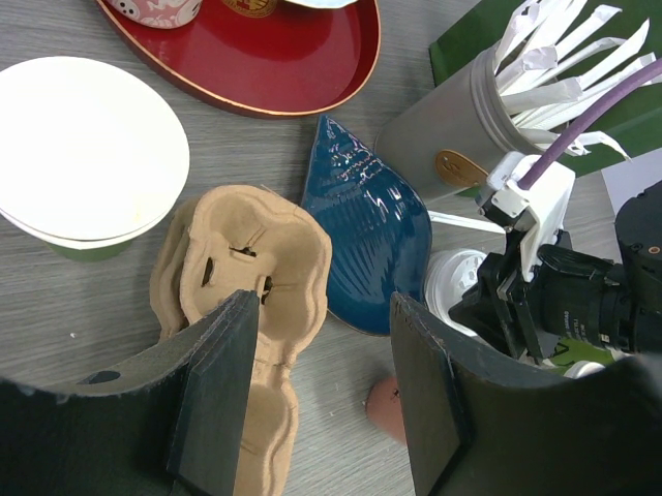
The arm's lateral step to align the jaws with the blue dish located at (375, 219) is 0.048 m right.
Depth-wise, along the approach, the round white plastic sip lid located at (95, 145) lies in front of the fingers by 0.071 m.
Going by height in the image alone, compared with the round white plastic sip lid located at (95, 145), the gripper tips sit lower.
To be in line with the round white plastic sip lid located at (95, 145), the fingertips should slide 0.102 m left.
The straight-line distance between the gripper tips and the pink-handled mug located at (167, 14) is 0.298 m.
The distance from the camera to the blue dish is 0.398 m.
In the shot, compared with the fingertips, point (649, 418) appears lower.
